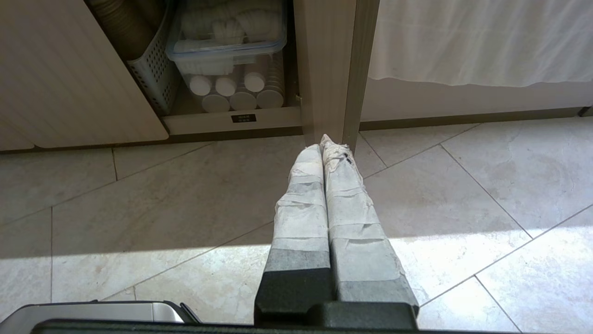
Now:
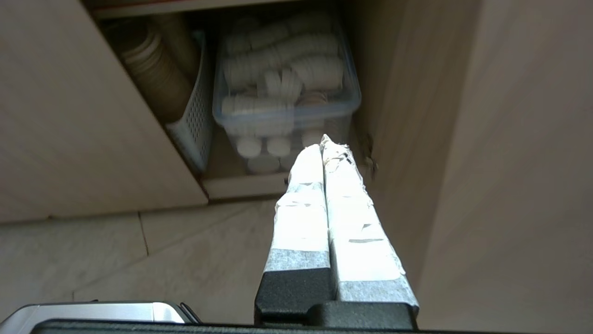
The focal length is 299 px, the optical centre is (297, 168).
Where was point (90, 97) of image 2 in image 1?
[58, 22]
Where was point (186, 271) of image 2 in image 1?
[146, 192]
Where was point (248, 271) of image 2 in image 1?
[197, 193]
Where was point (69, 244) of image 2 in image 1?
[51, 172]
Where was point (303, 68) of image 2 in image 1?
[246, 20]
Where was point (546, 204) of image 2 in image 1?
[322, 51]
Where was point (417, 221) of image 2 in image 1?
[311, 126]
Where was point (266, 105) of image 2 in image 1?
[209, 46]
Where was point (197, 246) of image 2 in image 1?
[158, 174]
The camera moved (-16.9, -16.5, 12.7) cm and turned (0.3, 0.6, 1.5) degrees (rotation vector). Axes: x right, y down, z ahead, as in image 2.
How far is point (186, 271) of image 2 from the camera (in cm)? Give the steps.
Same point in image 1: (146, 192)
Lens distortion: small
With the camera's turn undone = (146, 192) rotated by (-0.3, -0.6, -1.5) degrees = (143, 198)
Disparity in y = 198 - 271 = -73 px
Pixels from centre = 198 - 168 = 30 px
Depth = (focal length * move down - pixels from centre * move ahead) / disparity = (299 * (-16.5) - 30 * 12.7) / (-73) = (-4933.5 - 381) / (-73) = -5314.5 / (-73) = 72.8 cm
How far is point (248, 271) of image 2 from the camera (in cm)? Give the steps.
Same point in image 1: (197, 193)
Lens distortion: small
With the camera's turn undone = (197, 193) rotated by (-0.3, -0.6, -1.5) degrees = (194, 197)
Disparity in y = 197 - 271 = -74 px
Pixels from centre = 197 - 168 = 29 px
Depth = (focal length * move down - pixels from centre * move ahead) / disparity = (299 * (-16.5) - 29 * 12.7) / (-74) = (-4933.5 - 368.3) / (-74) = -5301.8 / (-74) = 71.6 cm
